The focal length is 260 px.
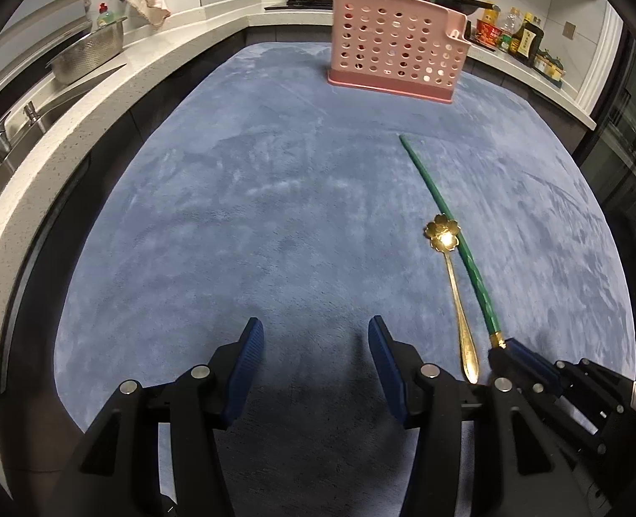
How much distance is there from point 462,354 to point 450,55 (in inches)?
13.45

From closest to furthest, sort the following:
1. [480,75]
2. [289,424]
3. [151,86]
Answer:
[289,424] → [151,86] → [480,75]

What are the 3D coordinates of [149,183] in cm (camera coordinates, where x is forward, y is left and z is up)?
(19.7, 15.8, 7.0)

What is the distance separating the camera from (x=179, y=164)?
20.7 cm

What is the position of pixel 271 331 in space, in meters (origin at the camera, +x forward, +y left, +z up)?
(0.143, 0.027, -0.042)

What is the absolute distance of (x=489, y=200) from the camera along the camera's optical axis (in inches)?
7.89

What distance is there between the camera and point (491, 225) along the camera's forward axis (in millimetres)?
186

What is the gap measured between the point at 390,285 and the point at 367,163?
0.11 m

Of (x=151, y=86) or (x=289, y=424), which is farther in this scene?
(x=151, y=86)

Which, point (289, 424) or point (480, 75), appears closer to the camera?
point (289, 424)

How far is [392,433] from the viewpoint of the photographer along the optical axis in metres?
0.12

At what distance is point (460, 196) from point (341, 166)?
109 millimetres

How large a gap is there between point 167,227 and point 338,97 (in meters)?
0.24

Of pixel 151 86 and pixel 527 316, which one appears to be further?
pixel 151 86

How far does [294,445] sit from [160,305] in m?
0.12

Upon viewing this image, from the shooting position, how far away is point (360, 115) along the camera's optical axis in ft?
0.81

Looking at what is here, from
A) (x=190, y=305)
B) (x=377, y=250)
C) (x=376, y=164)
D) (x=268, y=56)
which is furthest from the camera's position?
(x=268, y=56)

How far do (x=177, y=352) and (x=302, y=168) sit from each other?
0.546ft

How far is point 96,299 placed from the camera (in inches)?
5.64

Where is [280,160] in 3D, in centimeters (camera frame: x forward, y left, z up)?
(20.8, 3.2, 8.4)

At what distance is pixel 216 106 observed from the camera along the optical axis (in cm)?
25.6

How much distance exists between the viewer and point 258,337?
0.367 feet

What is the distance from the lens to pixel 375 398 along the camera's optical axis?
0.13 m
